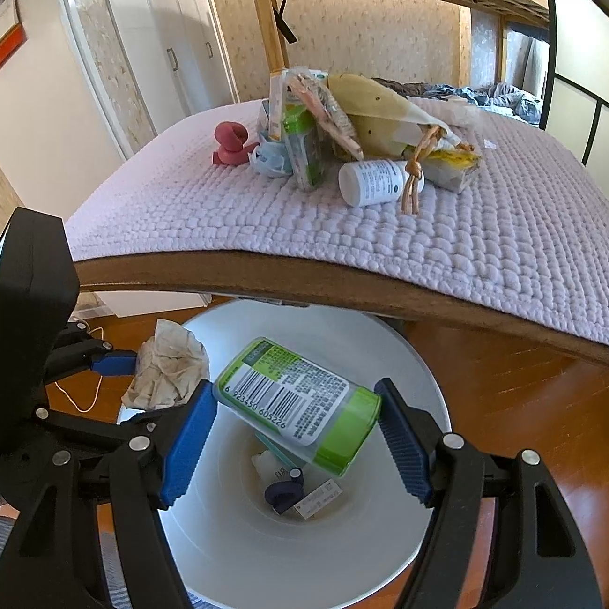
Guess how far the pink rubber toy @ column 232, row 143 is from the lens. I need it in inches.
9.2
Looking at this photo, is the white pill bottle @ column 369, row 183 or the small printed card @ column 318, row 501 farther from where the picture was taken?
small printed card
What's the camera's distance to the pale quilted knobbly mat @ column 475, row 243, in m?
0.160
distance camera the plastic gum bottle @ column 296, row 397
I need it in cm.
10.3
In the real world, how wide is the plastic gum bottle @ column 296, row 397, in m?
0.034
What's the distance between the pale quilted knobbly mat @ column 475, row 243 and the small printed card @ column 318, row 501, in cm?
37.2
